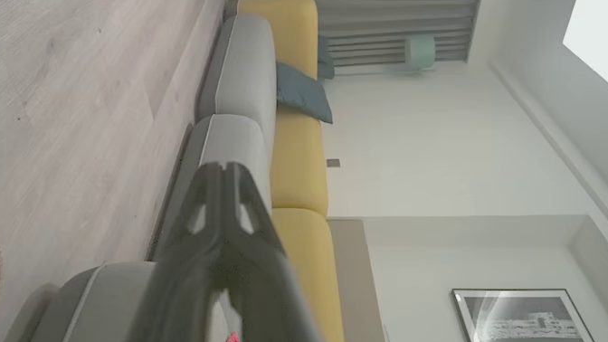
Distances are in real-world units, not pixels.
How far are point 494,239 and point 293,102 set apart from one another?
1.697 m

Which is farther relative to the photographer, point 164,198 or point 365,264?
point 365,264

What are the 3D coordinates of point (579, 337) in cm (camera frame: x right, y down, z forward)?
(162.4, 98.6, 296.9)

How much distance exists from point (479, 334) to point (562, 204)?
1.117 metres

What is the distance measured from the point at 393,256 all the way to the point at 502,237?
77.1 centimetres

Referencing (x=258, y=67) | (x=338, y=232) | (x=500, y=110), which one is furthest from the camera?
(x=500, y=110)

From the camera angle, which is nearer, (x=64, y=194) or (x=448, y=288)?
(x=64, y=194)

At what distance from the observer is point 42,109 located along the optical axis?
0.816m

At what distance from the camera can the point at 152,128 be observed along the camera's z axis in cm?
150.6

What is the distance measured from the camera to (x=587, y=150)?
12.441 feet

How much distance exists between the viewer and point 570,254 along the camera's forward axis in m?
3.446

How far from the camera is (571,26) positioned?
3.695m

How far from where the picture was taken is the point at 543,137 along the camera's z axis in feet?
12.897

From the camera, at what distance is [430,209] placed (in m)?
3.177

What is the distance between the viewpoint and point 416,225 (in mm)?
3181

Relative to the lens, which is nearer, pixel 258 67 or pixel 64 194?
pixel 64 194

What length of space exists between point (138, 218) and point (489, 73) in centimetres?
433.9

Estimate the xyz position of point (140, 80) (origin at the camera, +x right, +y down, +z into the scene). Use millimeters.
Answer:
(-545, -302, 1389)

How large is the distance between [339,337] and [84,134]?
56.76 inches

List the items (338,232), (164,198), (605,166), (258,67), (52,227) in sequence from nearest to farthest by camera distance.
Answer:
(52,227) → (164,198) → (258,67) → (338,232) → (605,166)

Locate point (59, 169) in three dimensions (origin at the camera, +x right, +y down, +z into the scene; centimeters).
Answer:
(-52.5, 0.0, 88.5)

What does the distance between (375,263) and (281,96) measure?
1325mm

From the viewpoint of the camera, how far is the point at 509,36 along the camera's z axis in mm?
4683
